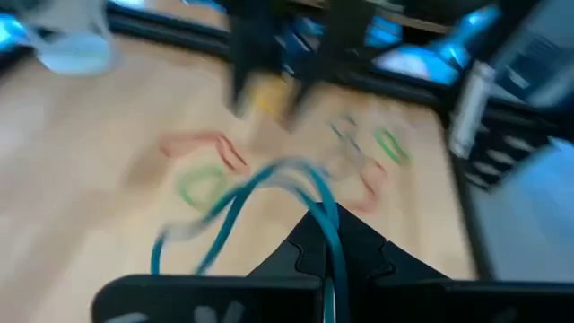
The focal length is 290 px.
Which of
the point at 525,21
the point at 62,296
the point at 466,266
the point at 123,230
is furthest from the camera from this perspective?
the point at 525,21

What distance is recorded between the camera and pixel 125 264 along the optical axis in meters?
0.307

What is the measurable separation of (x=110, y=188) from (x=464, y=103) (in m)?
0.559

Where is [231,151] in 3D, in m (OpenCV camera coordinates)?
(-0.084, -0.020, 0.421)

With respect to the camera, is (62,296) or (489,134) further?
(489,134)

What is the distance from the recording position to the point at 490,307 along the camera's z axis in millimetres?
34

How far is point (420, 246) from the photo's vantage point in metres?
0.380

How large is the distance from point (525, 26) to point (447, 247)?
0.348 m

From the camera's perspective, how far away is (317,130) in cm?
47.4

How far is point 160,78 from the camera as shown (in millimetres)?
487

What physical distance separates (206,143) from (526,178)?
6.102ft

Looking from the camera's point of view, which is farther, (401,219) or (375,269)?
(401,219)

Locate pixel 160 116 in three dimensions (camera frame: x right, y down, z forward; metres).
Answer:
(-0.196, -0.073, 0.438)

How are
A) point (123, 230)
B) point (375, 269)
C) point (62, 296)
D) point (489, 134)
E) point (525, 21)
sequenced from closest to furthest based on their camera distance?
point (375, 269)
point (62, 296)
point (123, 230)
point (525, 21)
point (489, 134)

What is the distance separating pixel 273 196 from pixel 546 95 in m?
1.350

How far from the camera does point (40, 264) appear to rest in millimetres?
294

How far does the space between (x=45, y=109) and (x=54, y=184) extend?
13.7cm

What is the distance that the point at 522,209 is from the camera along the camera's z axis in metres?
1.458

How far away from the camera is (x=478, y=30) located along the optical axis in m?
0.452

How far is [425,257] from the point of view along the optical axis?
0.371 meters

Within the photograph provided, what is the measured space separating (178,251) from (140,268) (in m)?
0.040

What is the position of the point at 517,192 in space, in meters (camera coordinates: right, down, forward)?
(1.212, 0.147, 1.526)
